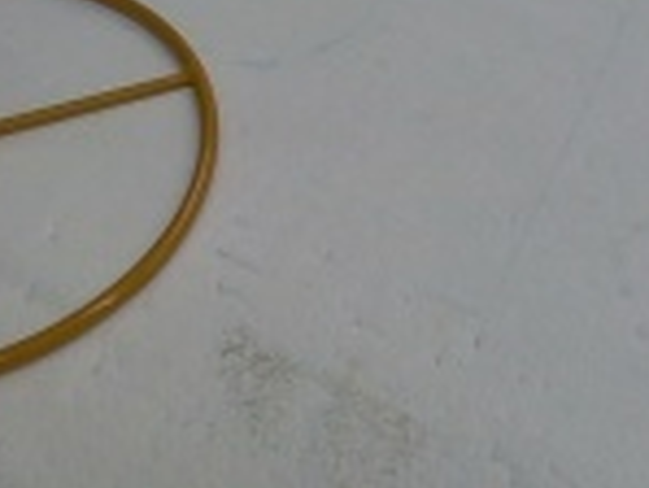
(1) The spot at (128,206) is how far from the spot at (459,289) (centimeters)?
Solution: around 8.6 centimeters
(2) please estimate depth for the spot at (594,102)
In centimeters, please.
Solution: around 27.3 centimeters
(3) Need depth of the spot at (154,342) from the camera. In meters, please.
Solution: around 0.217 meters
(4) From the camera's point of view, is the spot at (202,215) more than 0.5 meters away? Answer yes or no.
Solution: no
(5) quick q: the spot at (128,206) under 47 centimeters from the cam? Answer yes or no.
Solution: yes
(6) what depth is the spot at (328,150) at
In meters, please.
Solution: around 0.258 meters
